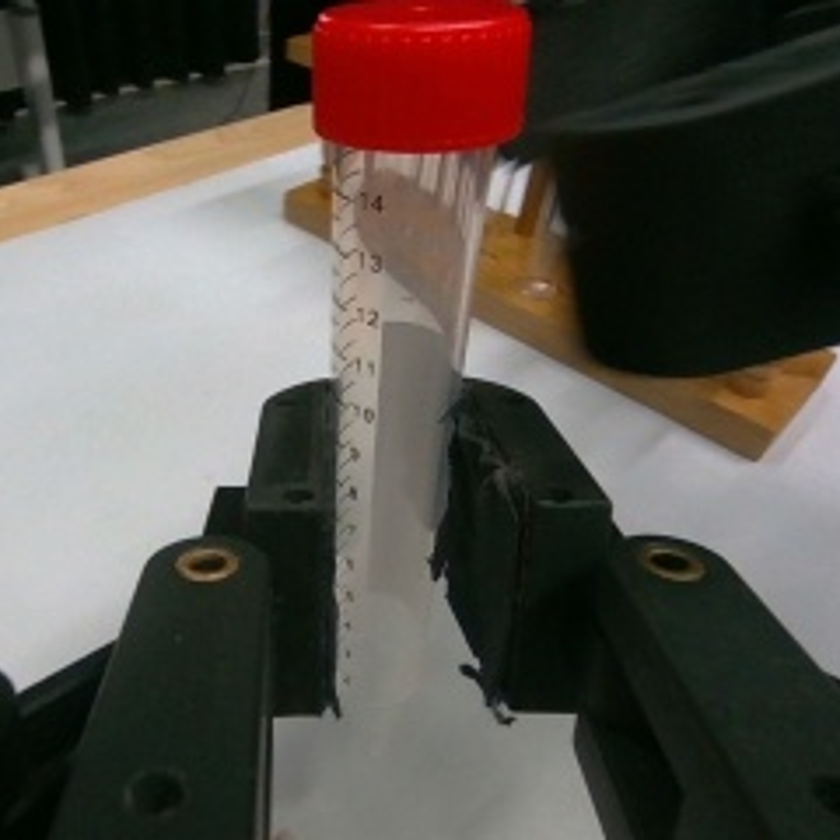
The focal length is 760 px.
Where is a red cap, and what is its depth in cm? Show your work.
Position in the image: (418, 61)
Endpoints: (313, 77), (526, 77)
Size in pixels = 526 − 313 = 213 px
Physical size ≈ 1.9 cm
Distance from the camera = focal length × physical size ÷ size in pixels = 760 × 1.9 ÷ 213 = 6.8 cm
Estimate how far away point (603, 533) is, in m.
0.069
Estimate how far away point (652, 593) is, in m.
0.064
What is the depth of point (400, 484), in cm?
8.9
